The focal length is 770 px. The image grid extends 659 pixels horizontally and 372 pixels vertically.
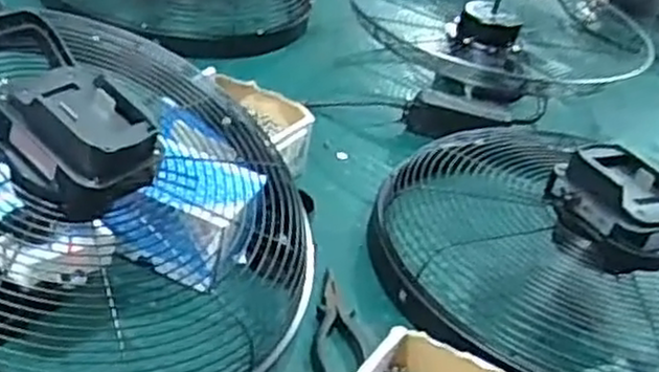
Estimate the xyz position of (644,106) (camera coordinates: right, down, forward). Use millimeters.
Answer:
(448, -111, 1196)

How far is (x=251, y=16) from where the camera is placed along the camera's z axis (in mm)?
1196

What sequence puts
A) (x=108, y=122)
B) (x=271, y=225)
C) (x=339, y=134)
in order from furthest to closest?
(x=339, y=134)
(x=271, y=225)
(x=108, y=122)

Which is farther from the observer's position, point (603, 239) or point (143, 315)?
point (603, 239)

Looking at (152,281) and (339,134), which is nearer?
(152,281)

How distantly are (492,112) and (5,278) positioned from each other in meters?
0.670

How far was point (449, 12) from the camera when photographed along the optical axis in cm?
122.4

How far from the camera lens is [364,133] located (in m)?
0.998

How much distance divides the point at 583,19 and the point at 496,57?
38.3cm

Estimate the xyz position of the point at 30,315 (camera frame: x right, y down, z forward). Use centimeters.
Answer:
(-24.5, 10.6, 59.7)

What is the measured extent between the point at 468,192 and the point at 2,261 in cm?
48.3

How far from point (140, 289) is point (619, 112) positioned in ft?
2.644

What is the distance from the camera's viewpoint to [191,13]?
1.204 meters

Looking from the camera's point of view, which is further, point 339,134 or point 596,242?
point 339,134

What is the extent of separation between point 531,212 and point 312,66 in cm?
48.6

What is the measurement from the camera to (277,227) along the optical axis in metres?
0.733

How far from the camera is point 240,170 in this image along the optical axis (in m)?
0.757

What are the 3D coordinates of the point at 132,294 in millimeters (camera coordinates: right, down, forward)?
(-168, 93, 634)

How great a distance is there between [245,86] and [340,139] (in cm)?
14.4

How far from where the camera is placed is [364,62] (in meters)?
1.156

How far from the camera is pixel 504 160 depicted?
2.781 feet

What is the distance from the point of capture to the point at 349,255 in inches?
31.14

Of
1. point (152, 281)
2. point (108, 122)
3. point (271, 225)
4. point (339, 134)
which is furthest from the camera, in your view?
point (339, 134)
